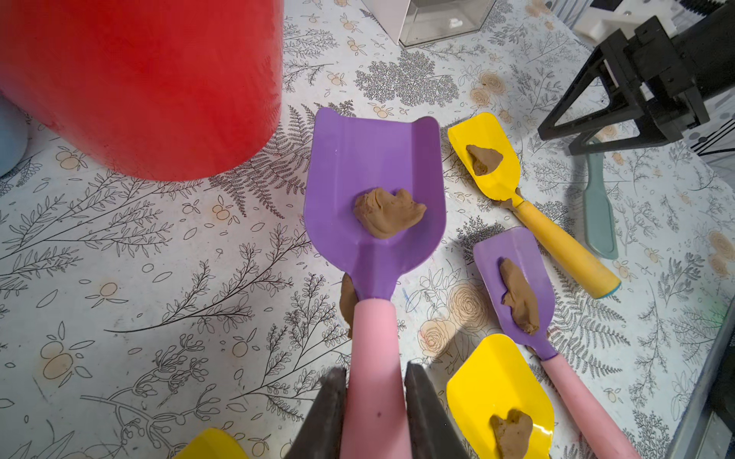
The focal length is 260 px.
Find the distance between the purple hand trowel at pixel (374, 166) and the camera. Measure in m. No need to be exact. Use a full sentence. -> From the viewpoint of this photo, the purple hand trowel at pixel (374, 166) is 0.15 m away.
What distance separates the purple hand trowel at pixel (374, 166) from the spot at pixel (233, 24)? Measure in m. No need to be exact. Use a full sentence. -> The real-world distance between the purple hand trowel at pixel (374, 166) and the spot at pixel (233, 24) is approximately 0.09 m.
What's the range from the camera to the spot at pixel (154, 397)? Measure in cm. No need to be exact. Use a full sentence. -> The camera sees the spot at pixel (154, 397) at a depth of 15 cm.
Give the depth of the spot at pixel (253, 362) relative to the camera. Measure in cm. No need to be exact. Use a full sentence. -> Seen from the camera, the spot at pixel (253, 362) lies at a depth of 17 cm.
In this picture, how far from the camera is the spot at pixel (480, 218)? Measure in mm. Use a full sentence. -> The camera is separated from the spot at pixel (480, 218) by 260 mm.
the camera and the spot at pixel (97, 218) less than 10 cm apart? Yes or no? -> no
